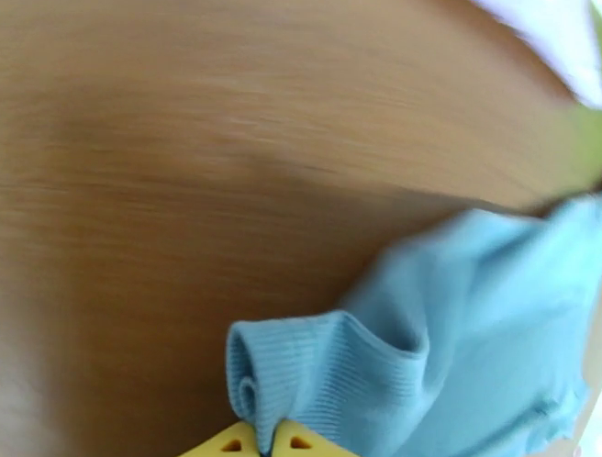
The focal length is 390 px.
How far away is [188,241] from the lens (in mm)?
106

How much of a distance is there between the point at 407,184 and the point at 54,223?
4.70 inches

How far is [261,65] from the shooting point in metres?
0.108

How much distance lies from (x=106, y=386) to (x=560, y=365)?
340 millimetres

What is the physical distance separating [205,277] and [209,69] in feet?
0.198

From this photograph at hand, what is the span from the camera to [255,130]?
111 mm

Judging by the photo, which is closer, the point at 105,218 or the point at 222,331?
the point at 105,218

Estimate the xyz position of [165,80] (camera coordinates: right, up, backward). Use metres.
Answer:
(-0.036, 0.041, -0.096)

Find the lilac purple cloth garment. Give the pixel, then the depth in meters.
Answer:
[529,9], 0.133 meters

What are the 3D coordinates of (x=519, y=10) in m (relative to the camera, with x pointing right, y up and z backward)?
(0.105, 0.102, -0.134)

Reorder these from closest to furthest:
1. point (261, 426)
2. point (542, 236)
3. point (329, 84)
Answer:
1. point (261, 426)
2. point (329, 84)
3. point (542, 236)

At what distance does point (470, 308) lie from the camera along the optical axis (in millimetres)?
166

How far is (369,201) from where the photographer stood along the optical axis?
5.27 inches

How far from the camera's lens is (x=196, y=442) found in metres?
0.116

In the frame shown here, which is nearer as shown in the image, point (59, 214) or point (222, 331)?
point (59, 214)

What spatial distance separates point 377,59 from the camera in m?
0.128

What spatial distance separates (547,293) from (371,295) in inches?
6.17

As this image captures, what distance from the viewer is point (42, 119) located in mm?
81
